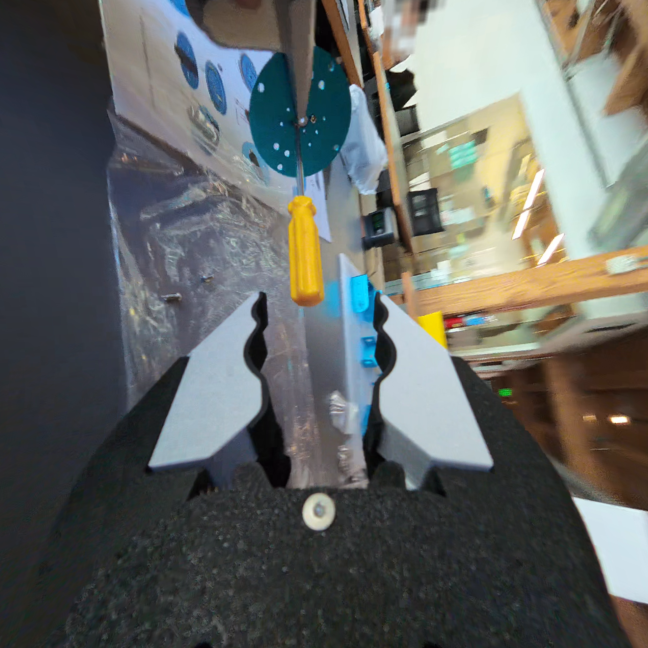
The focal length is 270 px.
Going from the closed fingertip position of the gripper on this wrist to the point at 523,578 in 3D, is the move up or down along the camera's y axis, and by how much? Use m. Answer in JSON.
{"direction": "down", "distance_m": 0.054}

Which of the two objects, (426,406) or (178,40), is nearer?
(426,406)

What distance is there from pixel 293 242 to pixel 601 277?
113.04 inches

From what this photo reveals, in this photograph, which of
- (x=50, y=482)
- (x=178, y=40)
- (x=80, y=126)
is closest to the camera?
(x=50, y=482)

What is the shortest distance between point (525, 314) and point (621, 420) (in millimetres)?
3250

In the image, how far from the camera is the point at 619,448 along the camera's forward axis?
455.0 cm

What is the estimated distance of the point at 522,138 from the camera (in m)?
4.052

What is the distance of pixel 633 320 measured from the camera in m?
3.341

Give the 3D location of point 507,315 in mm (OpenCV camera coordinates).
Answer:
(2412, -118, 3581)

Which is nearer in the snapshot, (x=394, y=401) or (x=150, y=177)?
(x=394, y=401)

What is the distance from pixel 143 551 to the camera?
45 mm

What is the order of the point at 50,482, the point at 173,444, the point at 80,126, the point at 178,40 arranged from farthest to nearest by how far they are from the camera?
1. the point at 178,40
2. the point at 80,126
3. the point at 50,482
4. the point at 173,444

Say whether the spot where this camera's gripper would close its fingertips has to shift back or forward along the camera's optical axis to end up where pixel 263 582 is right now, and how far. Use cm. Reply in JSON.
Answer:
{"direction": "back", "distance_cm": 11.1}

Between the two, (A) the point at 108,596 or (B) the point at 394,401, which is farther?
(B) the point at 394,401

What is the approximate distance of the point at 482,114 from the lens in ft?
14.284

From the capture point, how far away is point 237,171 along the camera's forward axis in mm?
222

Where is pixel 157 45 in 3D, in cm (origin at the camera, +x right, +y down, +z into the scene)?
(-10.4, -17.5, 17.0)

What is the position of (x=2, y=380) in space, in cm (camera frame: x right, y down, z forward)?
(-10.7, 1.9, 9.0)

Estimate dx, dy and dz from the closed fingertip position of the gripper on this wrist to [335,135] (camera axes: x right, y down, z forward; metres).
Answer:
(0.010, -0.137, 0.066)

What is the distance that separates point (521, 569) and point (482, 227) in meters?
4.886

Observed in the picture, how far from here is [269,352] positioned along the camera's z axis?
0.226 metres

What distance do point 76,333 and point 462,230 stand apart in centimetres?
486.1

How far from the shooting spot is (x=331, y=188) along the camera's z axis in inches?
17.38

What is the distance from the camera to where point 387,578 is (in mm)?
42

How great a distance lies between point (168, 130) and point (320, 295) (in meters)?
0.143

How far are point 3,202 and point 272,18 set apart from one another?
0.501 feet

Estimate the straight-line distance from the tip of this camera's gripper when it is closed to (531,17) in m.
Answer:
7.050
